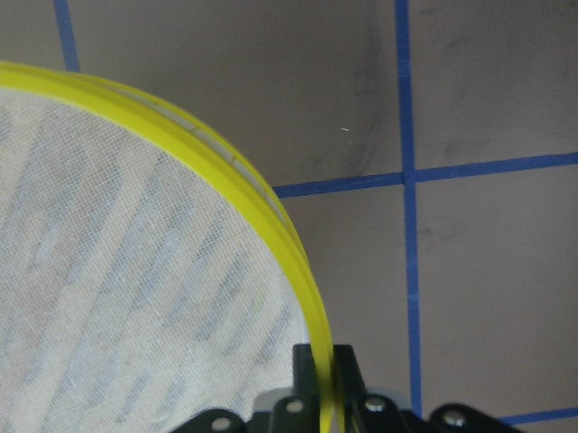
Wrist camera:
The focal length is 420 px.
the spot at x=231, y=244 compared to the spot at x=517, y=344, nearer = The spot at x=231, y=244
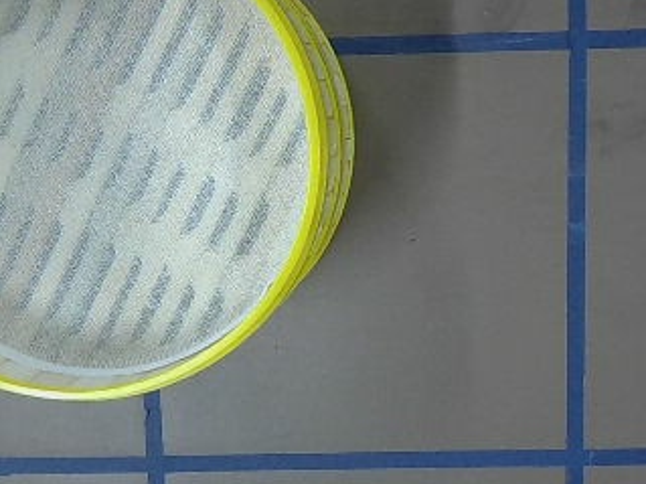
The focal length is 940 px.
the spot at x=250, y=53 compared to the spot at x=432, y=432, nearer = The spot at x=250, y=53
